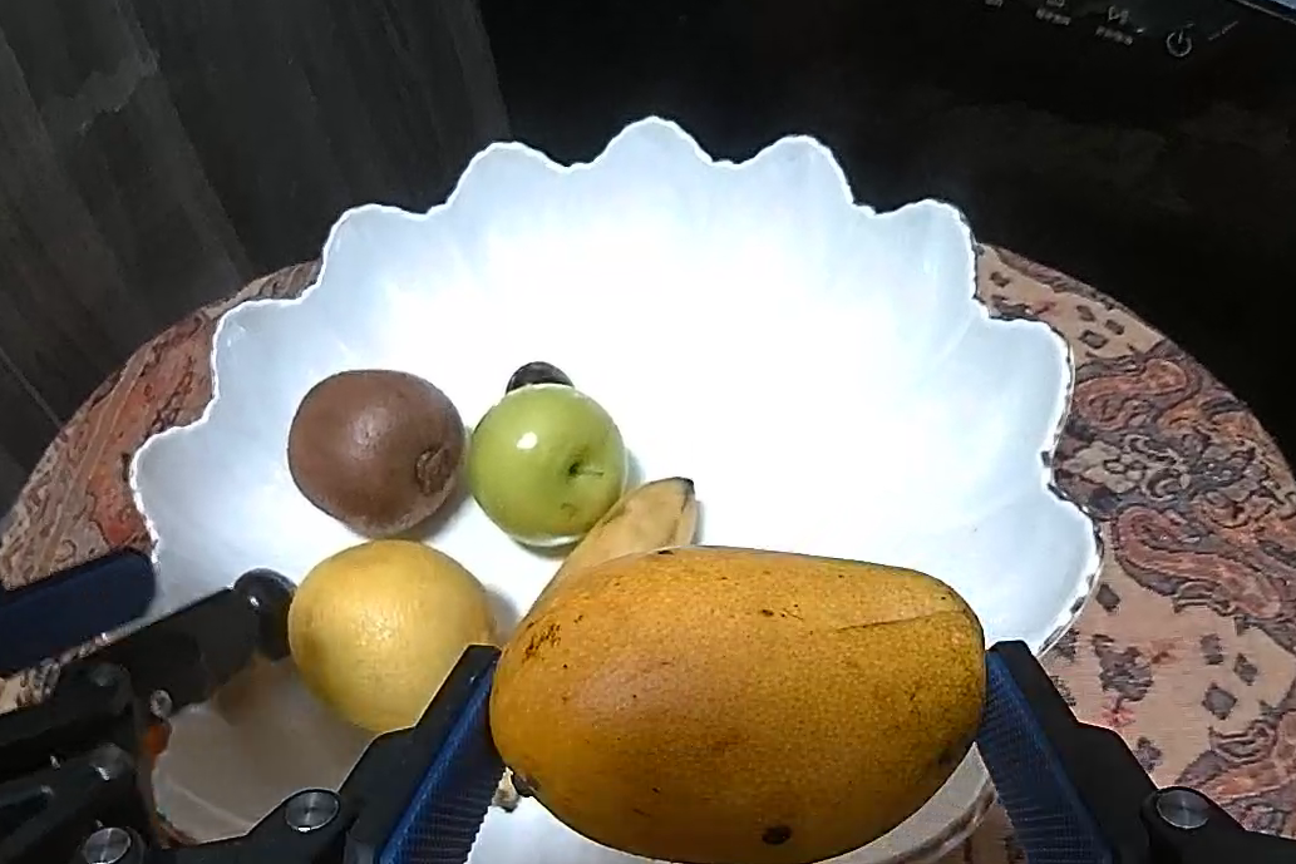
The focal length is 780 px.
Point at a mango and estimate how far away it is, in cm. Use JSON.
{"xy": [708, 706], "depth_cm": 9.5}
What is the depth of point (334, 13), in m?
0.414
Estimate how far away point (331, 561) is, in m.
0.186
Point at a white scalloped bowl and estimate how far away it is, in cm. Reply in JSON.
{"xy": [792, 349], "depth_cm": 26.9}
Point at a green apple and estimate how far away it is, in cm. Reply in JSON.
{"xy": [547, 462], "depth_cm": 21.5}
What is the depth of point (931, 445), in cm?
22.6
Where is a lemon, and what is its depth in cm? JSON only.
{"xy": [388, 615], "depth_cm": 17.5}
